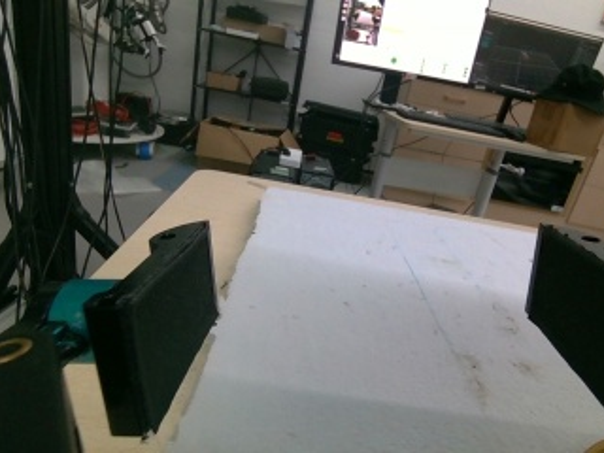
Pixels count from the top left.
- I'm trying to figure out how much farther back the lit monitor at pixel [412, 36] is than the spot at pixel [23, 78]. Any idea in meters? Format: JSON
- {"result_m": 0.738}
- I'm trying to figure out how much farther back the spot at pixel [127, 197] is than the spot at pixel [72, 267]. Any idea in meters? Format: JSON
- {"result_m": 0.900}
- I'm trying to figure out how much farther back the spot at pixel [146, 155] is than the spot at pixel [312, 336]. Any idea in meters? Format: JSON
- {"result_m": 2.477}
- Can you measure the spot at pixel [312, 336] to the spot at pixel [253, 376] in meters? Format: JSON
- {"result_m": 0.049}
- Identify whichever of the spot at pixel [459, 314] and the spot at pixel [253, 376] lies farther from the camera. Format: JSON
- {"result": "spot at pixel [459, 314]"}
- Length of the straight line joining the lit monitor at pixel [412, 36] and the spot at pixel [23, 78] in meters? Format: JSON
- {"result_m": 1.403}
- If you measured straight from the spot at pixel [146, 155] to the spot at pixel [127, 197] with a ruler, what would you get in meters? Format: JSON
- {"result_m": 0.738}
